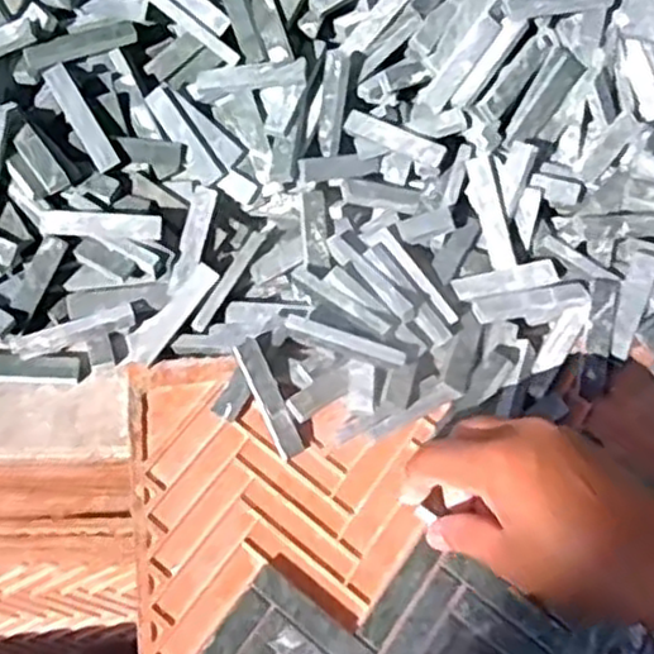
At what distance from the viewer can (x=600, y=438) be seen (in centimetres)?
46.8

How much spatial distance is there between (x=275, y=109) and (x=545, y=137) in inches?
6.27

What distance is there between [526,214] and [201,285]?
185 mm

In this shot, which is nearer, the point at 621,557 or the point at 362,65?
the point at 621,557

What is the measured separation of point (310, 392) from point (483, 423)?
0.090 meters

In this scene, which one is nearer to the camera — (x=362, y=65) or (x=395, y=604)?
(x=395, y=604)

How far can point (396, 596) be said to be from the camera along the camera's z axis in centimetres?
42.0

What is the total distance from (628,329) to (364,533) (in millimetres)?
182

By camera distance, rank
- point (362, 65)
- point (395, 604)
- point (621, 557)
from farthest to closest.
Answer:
point (362, 65) > point (395, 604) > point (621, 557)

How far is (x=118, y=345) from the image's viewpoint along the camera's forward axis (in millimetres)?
461

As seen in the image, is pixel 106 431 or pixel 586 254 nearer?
pixel 106 431

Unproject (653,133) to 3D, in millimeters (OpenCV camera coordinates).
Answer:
(181, -109, 485)

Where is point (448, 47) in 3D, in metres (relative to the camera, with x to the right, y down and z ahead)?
(0.068, -0.158, 0.476)

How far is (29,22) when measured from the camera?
16.95 inches

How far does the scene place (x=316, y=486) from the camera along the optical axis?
443 millimetres

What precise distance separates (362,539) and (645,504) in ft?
0.431

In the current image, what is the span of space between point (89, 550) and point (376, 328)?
0.959ft

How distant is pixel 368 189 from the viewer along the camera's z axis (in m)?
0.475

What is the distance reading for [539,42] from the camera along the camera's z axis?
0.488 m

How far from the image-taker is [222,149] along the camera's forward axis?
0.465 meters

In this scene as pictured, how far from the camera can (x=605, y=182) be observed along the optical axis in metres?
0.493

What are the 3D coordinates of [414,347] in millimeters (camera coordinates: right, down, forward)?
(44, 9, 448)

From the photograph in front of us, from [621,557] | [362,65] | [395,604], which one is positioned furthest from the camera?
[362,65]
